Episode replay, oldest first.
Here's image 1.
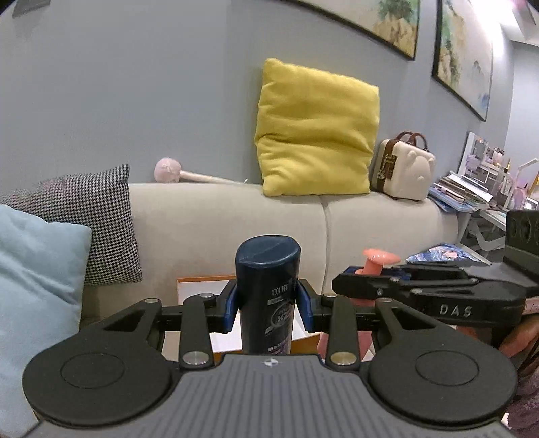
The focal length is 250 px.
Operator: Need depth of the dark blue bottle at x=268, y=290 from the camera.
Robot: ~114 millimeters.
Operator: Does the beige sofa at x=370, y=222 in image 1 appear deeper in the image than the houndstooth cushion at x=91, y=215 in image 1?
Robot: Yes.
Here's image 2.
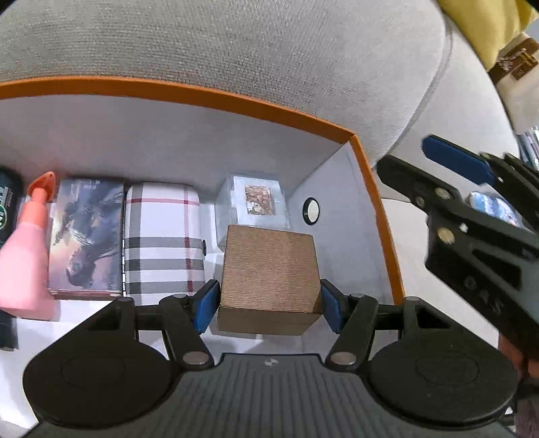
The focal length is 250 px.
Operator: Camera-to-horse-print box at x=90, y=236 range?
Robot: ~132 millimeters.
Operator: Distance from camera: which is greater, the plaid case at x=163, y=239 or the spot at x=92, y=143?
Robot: The plaid case at x=163, y=239.
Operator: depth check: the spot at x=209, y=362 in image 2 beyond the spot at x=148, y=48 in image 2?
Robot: No.
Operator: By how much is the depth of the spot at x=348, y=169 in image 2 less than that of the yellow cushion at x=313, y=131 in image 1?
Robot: 491 millimeters.
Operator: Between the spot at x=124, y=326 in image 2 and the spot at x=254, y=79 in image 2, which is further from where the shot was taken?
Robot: The spot at x=254, y=79 in image 2.
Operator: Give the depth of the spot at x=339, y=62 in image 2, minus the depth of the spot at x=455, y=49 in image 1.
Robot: -611 millimeters.
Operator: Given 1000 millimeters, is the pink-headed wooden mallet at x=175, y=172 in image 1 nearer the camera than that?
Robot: Yes.
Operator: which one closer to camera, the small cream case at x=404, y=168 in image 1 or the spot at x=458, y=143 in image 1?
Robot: The small cream case at x=404, y=168 in image 1.
